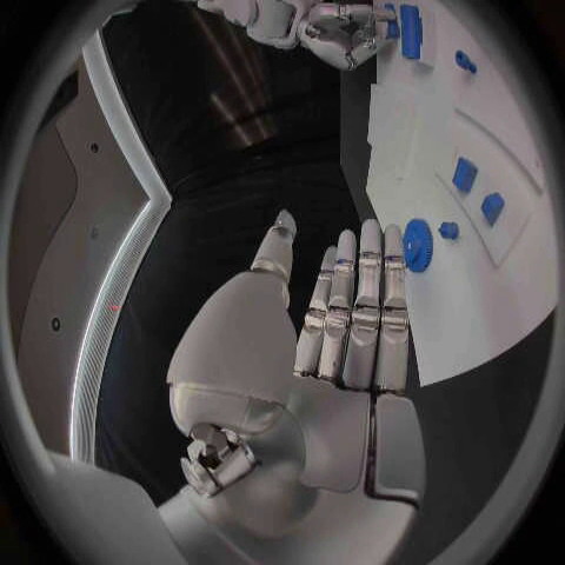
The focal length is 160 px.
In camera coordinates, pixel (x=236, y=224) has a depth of 112 centimeters.
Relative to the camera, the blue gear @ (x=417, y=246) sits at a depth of 16 centimeters.
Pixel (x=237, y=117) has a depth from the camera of 101 centimeters.
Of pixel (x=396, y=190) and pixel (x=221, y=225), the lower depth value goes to pixel (x=396, y=190).
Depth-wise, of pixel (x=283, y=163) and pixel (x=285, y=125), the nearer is pixel (x=285, y=125).
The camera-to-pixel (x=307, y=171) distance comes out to 122 centimeters.
